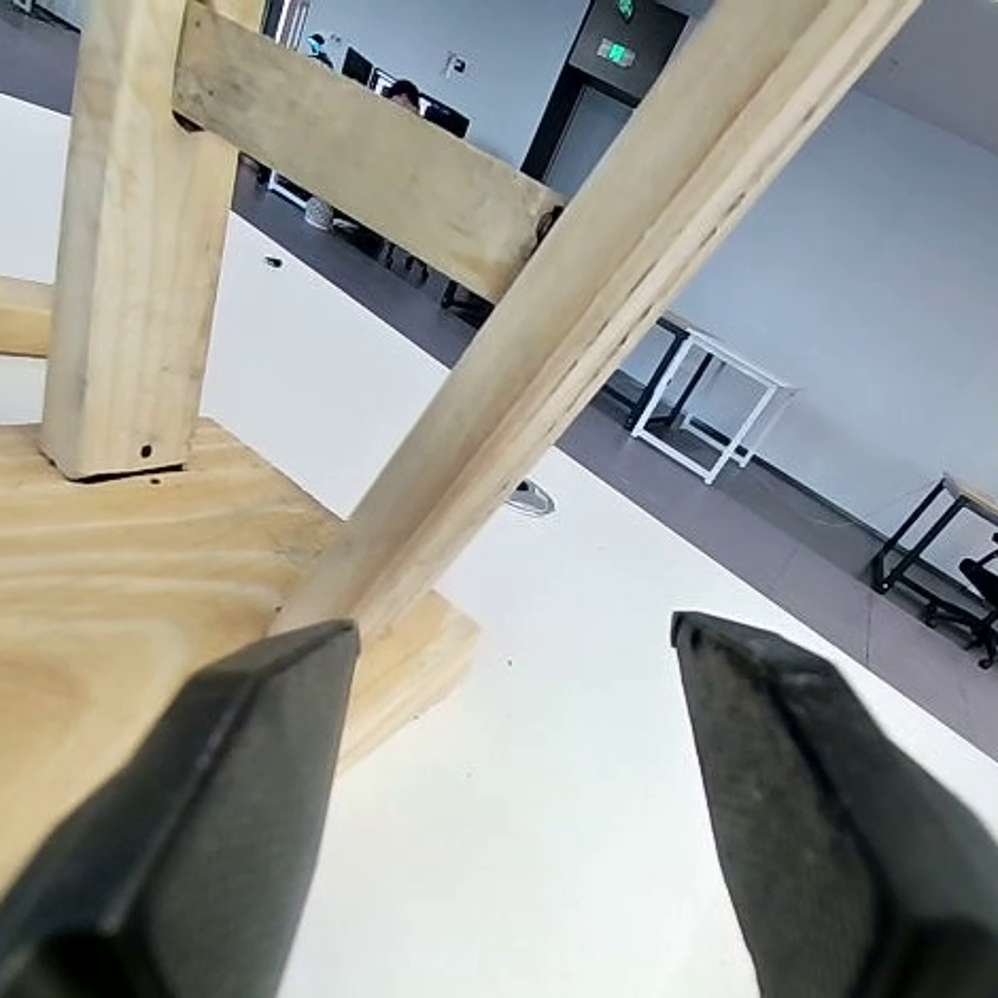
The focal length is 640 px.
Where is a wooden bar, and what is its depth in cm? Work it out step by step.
Position in the image: (406, 179)
Opposite edges: (321, 196), (379, 98)
Size in pixels = sqrt((379 - 321)**2 + (196 - 98)**2) = 114 px
Physical size ~ 2.3 cm
Depth = focal length * physical size / size in pixels = 640 * 2.3 / 114 = 12.9 cm
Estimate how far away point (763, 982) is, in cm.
7.1
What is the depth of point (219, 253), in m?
0.176
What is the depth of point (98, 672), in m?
0.140
